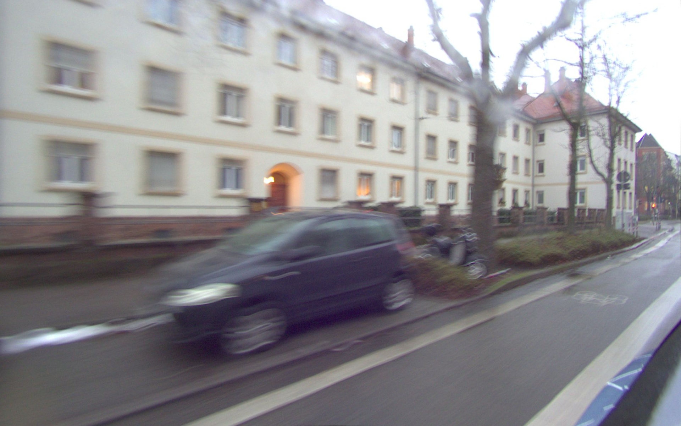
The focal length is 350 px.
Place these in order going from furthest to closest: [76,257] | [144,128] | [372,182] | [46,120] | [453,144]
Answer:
1. [453,144]
2. [372,182]
3. [144,128]
4. [46,120]
5. [76,257]

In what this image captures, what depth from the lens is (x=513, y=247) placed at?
9.26 meters

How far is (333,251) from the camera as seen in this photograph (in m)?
4.58

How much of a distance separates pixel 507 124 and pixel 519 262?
25643 millimetres

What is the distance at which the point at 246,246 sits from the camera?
5055mm

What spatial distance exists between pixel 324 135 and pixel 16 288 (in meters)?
14.1

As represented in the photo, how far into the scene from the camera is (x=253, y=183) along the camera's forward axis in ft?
51.1

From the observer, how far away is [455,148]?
86.2 ft

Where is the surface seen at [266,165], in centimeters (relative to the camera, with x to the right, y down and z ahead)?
(-313, -189, 1597)

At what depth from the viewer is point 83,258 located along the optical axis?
6.70 m

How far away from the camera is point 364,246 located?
16.4ft

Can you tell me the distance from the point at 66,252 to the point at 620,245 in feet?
59.8

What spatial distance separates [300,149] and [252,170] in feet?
9.22

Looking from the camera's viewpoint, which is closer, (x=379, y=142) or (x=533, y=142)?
(x=379, y=142)

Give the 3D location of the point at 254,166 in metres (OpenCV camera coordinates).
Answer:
(-3.61, -1.82, 15.57)

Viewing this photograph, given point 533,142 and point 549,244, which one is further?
point 533,142

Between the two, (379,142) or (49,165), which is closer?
(49,165)

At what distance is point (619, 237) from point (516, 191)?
1946cm

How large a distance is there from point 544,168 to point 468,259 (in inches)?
1406

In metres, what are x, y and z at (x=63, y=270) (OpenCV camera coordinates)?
(-5.02, 1.09, 6.47)

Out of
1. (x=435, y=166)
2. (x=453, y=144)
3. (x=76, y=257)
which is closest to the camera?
(x=76, y=257)

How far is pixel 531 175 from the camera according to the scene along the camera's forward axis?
114ft

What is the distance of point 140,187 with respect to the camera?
1271 cm
